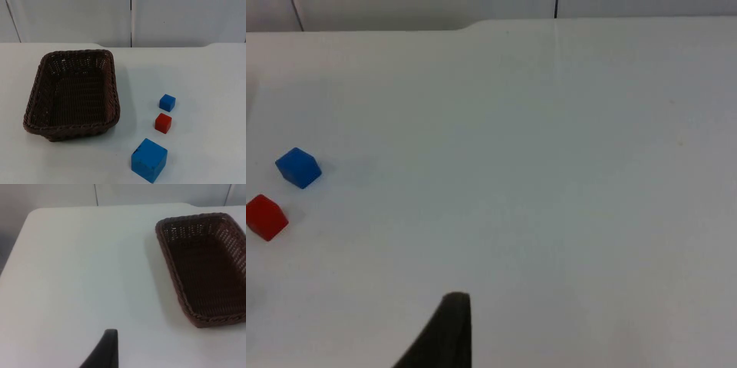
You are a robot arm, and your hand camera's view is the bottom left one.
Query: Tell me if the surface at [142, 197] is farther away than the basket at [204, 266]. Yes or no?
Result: Yes
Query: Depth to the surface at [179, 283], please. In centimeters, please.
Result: 46.0 centimeters
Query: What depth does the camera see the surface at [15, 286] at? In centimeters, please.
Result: 54.5 centimeters
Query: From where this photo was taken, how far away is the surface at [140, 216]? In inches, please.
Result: 27.6 inches
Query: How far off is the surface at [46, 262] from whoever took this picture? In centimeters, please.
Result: 59.3 centimeters
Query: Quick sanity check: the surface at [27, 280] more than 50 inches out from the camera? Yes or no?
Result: No
